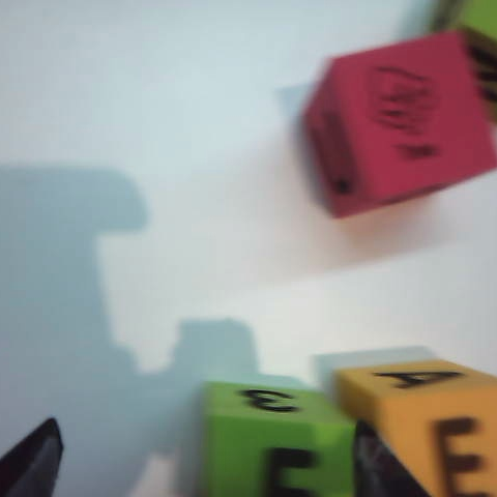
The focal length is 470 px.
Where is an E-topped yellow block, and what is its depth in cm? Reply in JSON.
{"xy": [449, 418], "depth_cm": 15.8}
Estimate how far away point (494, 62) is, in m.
0.182
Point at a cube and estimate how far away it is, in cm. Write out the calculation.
Position in the image: (399, 128)
Edge pixels: (312, 144), (480, 98)
Span in pixels = sqrt((480 - 312)^2 + (144 - 98)^2) = 174 px
Actual span: about 6.5 cm
Distance = focal length * actual span / span in pixels = 470 * 6.5 / 174 = 17.6 cm
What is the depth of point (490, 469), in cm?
15.8
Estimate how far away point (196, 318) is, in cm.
20.0
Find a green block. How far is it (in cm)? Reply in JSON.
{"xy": [274, 440], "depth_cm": 15.2}
